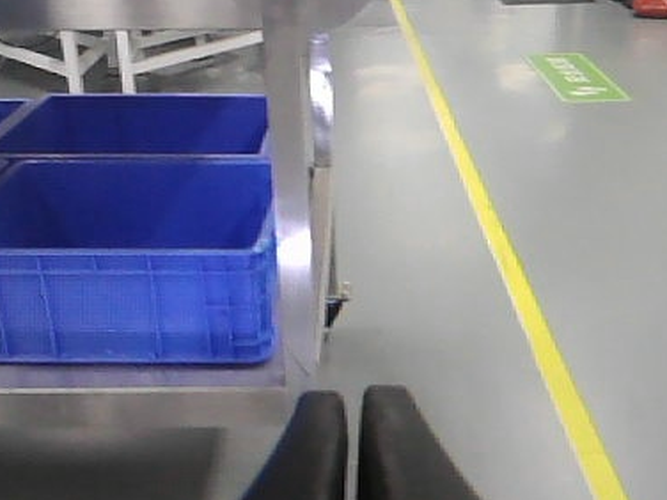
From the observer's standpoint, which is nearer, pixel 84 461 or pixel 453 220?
pixel 84 461

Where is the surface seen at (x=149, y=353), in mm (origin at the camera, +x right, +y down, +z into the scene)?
(-228, 130, 1107)

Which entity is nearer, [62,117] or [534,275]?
[62,117]

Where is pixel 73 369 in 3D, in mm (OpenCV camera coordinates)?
(-323, 149, 1112)

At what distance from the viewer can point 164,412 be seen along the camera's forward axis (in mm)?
1059

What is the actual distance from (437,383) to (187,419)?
76.4 centimetres

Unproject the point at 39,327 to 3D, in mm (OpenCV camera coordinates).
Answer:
(-361, 95, 1100)

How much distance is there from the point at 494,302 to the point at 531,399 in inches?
14.42

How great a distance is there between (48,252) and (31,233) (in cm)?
27.9

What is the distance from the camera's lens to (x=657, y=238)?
2270mm

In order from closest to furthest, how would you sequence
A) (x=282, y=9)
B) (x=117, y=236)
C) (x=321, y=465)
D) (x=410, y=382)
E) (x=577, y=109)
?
1. (x=321, y=465)
2. (x=282, y=9)
3. (x=117, y=236)
4. (x=410, y=382)
5. (x=577, y=109)

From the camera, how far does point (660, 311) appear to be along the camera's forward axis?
6.388ft

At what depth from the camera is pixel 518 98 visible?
3339mm

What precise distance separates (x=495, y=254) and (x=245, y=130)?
36.07 inches

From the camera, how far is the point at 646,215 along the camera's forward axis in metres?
2.396

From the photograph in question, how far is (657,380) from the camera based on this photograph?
1.717 m

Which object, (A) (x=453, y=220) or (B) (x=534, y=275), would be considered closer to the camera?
(B) (x=534, y=275)

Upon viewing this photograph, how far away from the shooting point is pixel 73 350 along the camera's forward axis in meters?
1.112

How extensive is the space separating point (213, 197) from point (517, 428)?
2.330ft

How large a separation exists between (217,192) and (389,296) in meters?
0.799

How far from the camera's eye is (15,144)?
57.13 inches

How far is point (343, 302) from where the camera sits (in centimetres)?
190.0

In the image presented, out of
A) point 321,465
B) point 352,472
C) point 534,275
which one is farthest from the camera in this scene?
point 534,275
